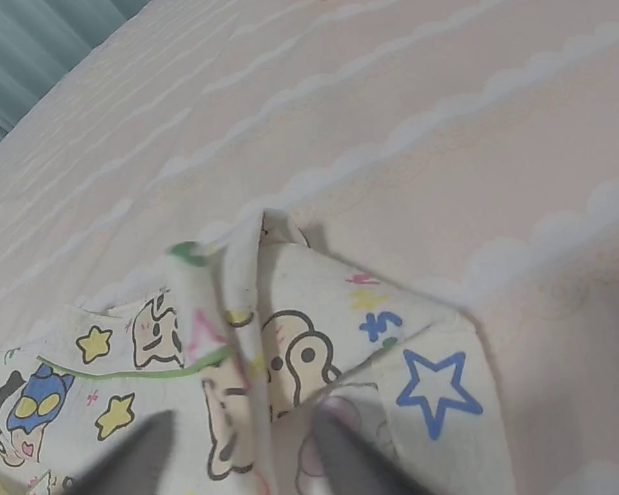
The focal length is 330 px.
Prompt: How big is the depth gap between pixel (128, 130) and pixel (432, 351) (cm)?
Response: 20.6 centimetres

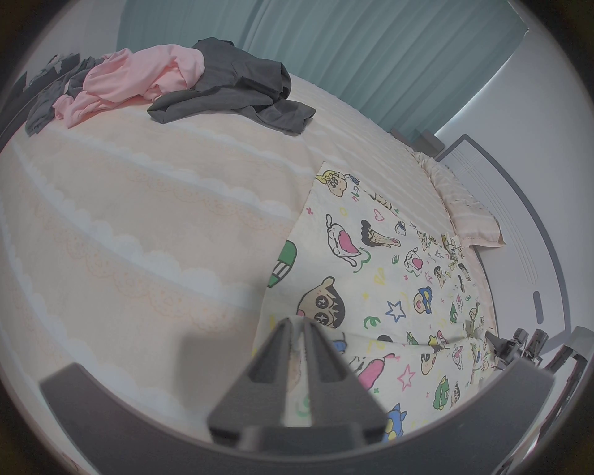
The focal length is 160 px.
Prompt: How big is the depth gap between pixel (431, 226) and pixel (332, 330) (cm)?
Response: 23.0 centimetres

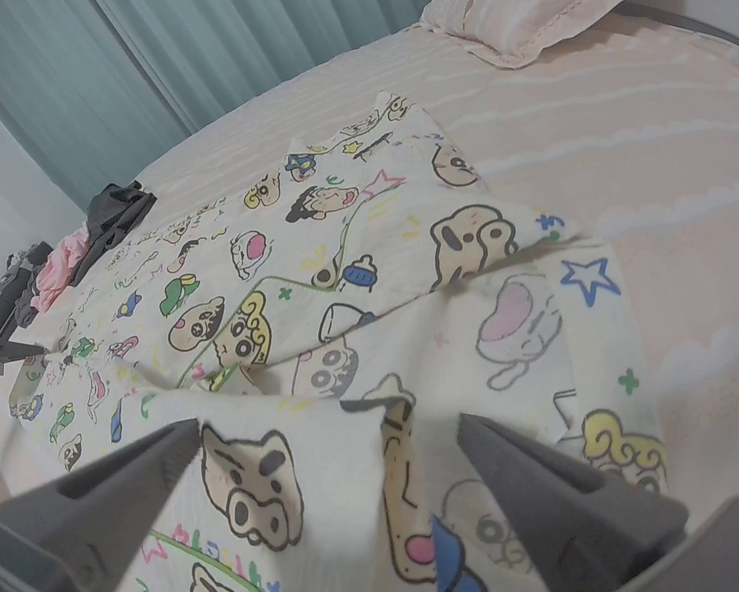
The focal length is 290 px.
Prompt: How big is the depth gap between pixel (337, 178) and pixel (235, 347) (cm)?
Response: 9.4 centimetres

